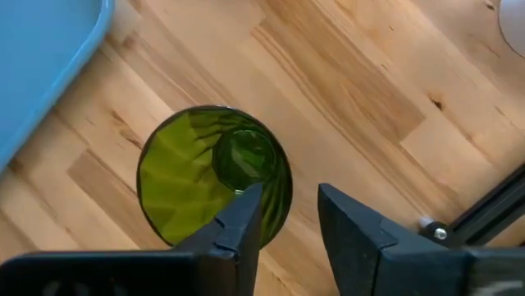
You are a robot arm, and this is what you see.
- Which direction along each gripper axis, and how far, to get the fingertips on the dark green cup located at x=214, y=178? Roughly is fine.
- Move 0.06 metres left, 0.06 metres down and 0.14 metres forward.
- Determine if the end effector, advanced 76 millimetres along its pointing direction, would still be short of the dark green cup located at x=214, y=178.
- yes
